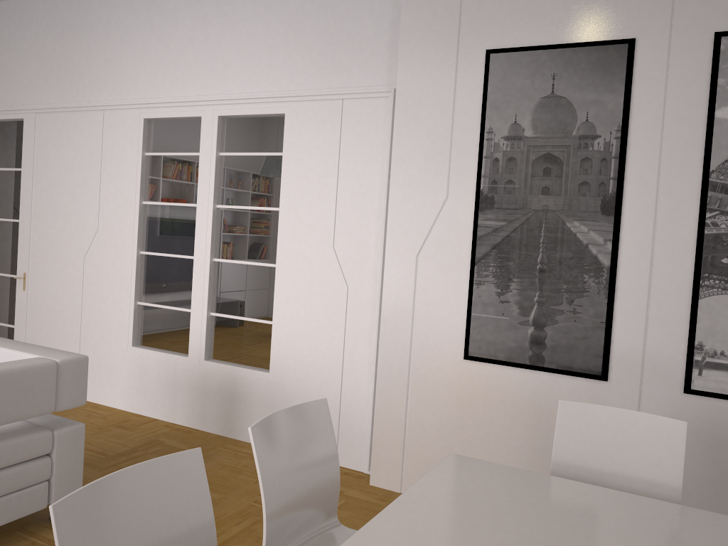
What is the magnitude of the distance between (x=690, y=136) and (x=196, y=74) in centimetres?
343

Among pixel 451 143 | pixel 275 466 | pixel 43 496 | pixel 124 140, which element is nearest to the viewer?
pixel 275 466

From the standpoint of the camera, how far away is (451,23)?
369 centimetres

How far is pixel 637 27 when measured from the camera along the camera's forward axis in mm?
3236

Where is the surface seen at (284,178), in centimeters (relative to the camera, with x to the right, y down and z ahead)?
(-56, -57, 442)

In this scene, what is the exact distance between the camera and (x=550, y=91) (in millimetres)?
3418

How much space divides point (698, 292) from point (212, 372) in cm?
330

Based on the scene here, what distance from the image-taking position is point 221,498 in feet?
11.9

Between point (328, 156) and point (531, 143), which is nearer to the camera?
point (531, 143)

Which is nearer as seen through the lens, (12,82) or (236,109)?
(236,109)

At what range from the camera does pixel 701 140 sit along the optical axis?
10.2 feet

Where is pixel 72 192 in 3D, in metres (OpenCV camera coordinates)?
(-2.50, -0.58, 5.42)

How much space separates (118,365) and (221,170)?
1858 mm

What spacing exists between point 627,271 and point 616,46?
1.17 m

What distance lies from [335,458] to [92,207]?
384cm

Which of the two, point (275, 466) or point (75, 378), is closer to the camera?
point (275, 466)

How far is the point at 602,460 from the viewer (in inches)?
97.8

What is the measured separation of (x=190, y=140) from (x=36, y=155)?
1.76 metres

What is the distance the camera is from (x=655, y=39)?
10.5 ft

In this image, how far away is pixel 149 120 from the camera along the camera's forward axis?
507 centimetres

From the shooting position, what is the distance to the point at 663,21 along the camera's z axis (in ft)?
10.4

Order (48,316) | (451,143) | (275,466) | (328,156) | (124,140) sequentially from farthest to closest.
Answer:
(48,316), (124,140), (328,156), (451,143), (275,466)

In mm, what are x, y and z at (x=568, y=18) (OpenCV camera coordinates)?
(1100, -1296, 3391)
